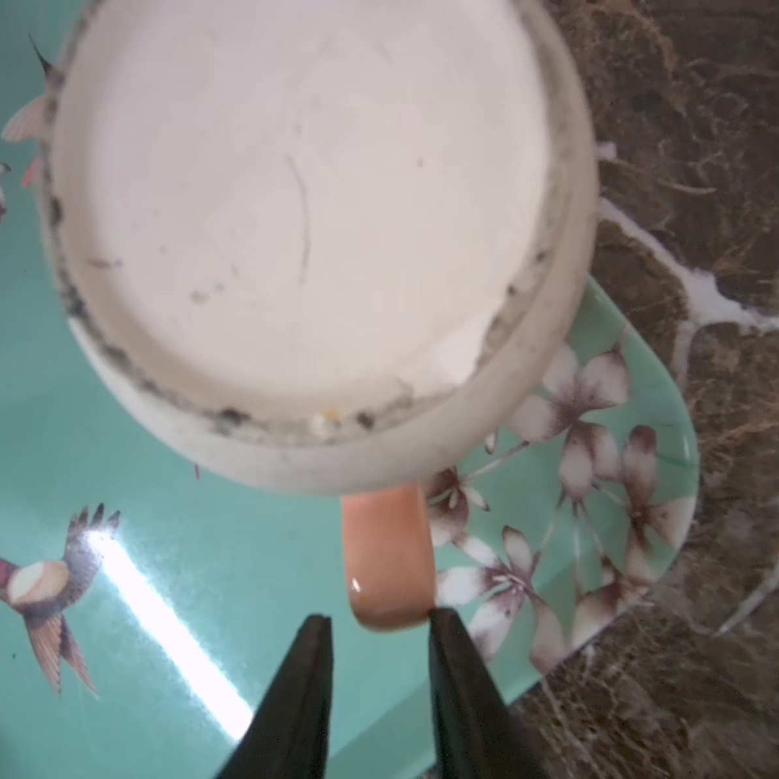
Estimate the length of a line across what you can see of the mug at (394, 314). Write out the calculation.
True span ~ 6.4 cm
Edge pixels: (67, 314), (574, 314)
Apparent span = 574 - 67 = 507 px
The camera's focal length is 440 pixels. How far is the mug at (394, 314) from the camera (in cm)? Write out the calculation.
Depth = focal length * true span / apparent span = 440 * 6.4 / 507 = 5.6 cm
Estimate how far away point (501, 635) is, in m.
0.137
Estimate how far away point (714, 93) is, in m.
0.145
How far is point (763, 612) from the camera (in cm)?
13.7
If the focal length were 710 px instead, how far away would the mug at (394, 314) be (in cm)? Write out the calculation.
Depth = focal length * true span / apparent span = 710 * 6.4 / 507 = 9.0 cm
